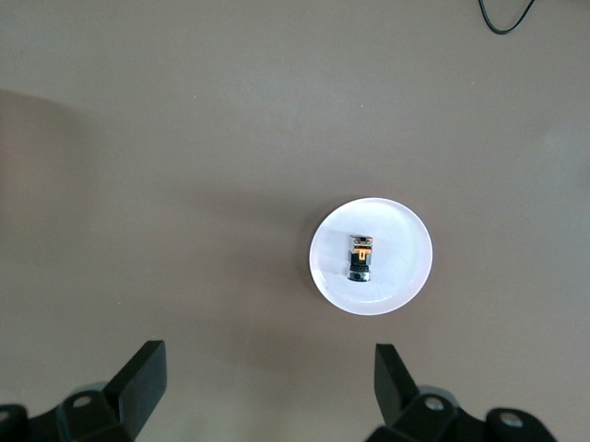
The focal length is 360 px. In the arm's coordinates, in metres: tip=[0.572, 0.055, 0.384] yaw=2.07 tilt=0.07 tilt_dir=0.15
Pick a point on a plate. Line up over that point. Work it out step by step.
Plate: at (405, 276)
Where the gripper would land: (293, 216)
Gap right in the image ≈ 0.173 m
Gap up in the image ≈ -0.096 m
Image right, in the arm's axes = (cos(yaw), sin(yaw)) = (cos(2.07), sin(2.07)) = (-0.479, 0.878)
Image up, in the arm's axes = (-sin(yaw), cos(yaw)) = (-0.878, -0.479)
Move = gap right × image right + gap up × image up = 0.173 × (-0.479, 0.878) + (-0.096) × (-0.878, -0.479) = (0.001, 0.198) m
Target = tip + move = (0.572, 0.055) + (0.001, 0.198) = (0.573, 0.253) m
Length of the move = √(0.001² + 0.198²) = 0.198 m
Lined up before moving (within 0.02 m)? 0.198 ≥ 0.02, so no
